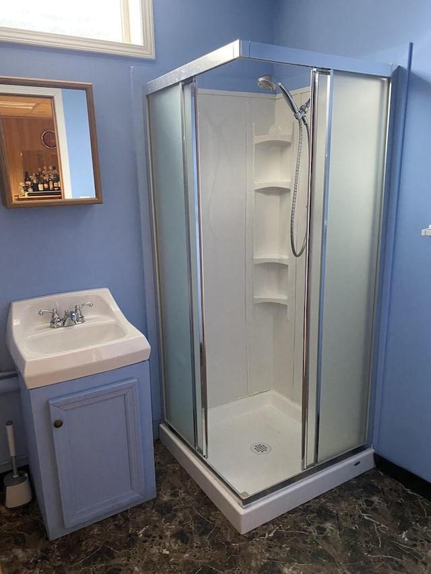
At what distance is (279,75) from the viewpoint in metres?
2.56

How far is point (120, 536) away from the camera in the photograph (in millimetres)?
1944

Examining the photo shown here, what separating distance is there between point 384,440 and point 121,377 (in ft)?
4.51

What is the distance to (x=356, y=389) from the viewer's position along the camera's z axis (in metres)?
2.24

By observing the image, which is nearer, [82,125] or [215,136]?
[82,125]

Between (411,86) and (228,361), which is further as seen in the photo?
(228,361)

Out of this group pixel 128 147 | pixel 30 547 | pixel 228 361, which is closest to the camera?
pixel 30 547

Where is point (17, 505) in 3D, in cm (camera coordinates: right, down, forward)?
(-93, 103, 212)

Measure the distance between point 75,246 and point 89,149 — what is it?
0.48 metres

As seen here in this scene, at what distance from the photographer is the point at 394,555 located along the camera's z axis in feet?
5.96

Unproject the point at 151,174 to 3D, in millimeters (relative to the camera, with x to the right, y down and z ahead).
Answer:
(-334, -583, 2328)

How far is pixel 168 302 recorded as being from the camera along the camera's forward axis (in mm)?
2381

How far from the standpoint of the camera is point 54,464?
1834 mm

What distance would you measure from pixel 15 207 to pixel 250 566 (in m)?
1.80

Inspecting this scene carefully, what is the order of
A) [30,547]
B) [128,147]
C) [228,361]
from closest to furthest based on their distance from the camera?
[30,547], [128,147], [228,361]

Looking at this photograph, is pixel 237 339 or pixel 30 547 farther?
pixel 237 339

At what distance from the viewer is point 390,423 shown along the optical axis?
7.35ft

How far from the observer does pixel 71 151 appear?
2.07 meters

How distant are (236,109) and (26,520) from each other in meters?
2.30

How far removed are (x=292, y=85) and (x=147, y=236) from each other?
114 centimetres

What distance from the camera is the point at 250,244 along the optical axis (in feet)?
8.86

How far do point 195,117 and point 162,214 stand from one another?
57cm

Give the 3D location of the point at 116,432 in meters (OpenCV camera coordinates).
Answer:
(-0.43, 0.63, 1.95)
